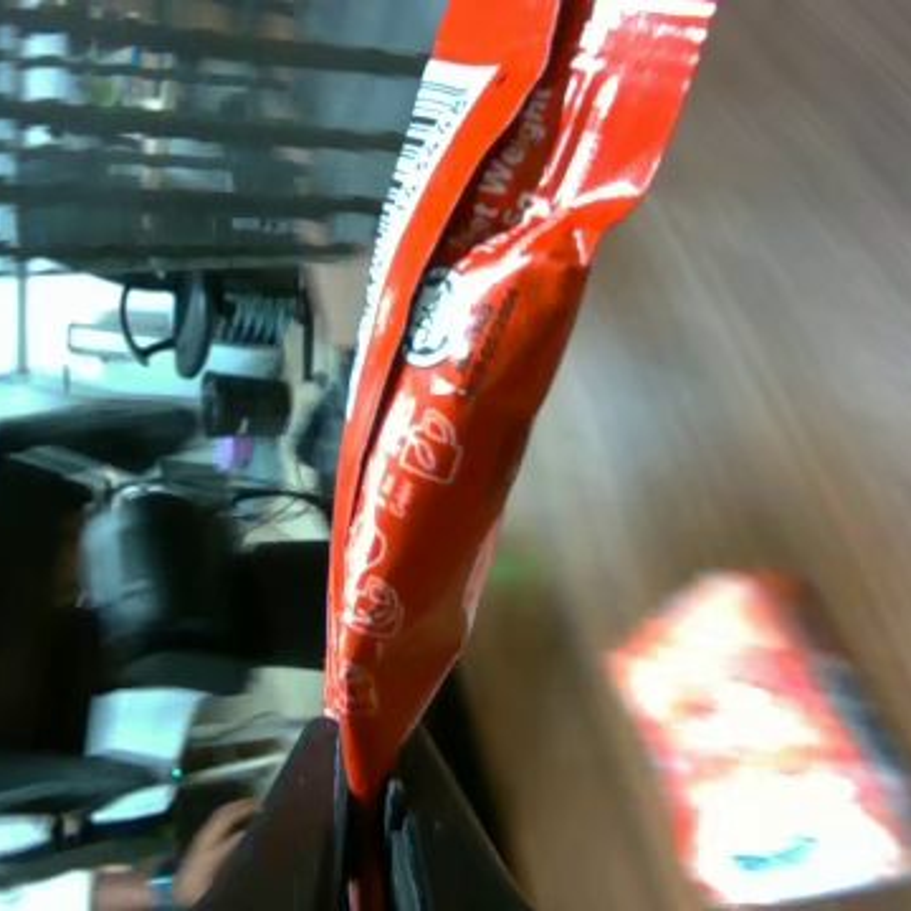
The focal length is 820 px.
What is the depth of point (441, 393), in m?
0.073
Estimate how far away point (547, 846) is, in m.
0.328
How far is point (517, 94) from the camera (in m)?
0.075
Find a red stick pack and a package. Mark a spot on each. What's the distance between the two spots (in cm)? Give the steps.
Red stick pack: at (535, 150), depth ≈ 7.5 cm
Package: at (805, 823), depth ≈ 18.4 cm
Difference in the image plane ≈ 14.0 cm
Depth difference = 18.4 - 7.5 = 10.9 cm
Distance = sqrt(difference in the image plane^2 + depth difference^2) = sqrt(14.0^2 + 10.9^2) = 17.7 cm
